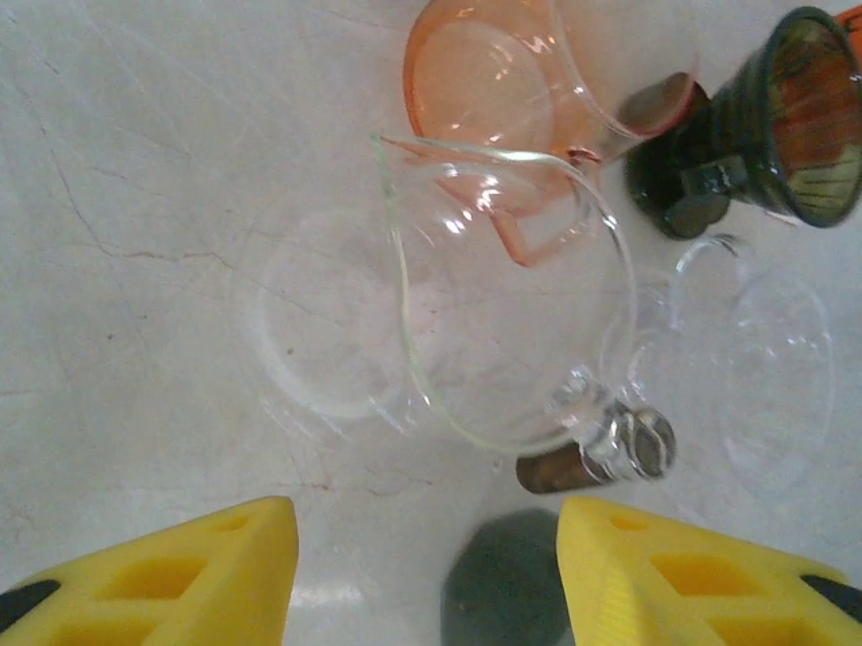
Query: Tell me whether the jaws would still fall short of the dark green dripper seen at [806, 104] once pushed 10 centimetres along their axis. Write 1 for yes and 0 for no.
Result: 1
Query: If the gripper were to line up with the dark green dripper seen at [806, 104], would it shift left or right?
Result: Right.
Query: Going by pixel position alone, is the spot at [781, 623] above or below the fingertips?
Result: Below.
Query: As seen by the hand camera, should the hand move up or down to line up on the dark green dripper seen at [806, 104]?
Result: Up.
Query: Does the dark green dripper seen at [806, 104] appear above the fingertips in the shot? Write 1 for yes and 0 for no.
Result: 1.
